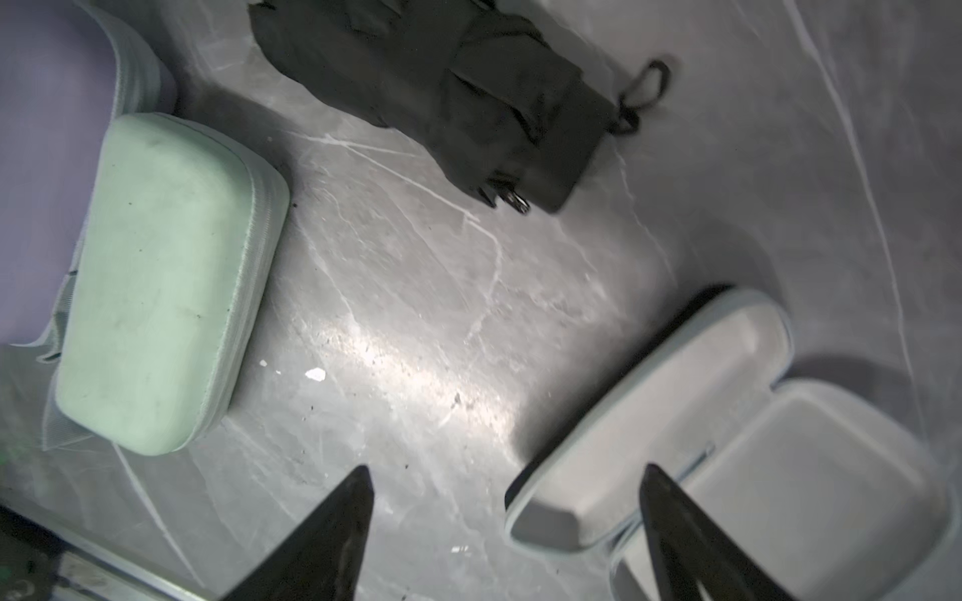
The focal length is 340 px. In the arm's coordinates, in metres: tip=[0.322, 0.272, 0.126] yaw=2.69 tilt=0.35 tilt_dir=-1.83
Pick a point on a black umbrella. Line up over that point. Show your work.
Black umbrella: pixel (442, 69)
Where the gripper would land: (510, 357)
Gap right in the image ≈ -0.029 m
Gap up in the image ≈ 0.133 m
Image right, in the arm's axes = (cos(yaw), sin(yaw)) = (cos(2.69), sin(2.69)) = (-0.900, 0.436)
Image up, in the arm's axes = (-sin(yaw), cos(yaw)) = (-0.436, -0.900)
Move = gap right × image right + gap up × image up = -0.029 × (-0.900, 0.436) + 0.133 × (-0.436, -0.900) = (-0.032, -0.132) m
Goal = tip + move = (0.322, 0.272) + (-0.032, -0.132) = (0.290, 0.140) m
Length of the move = √((-0.032)² + (-0.132)²) = 0.136 m
Already lined up (within 0.02 m)? 0.136 ≥ 0.02, so no
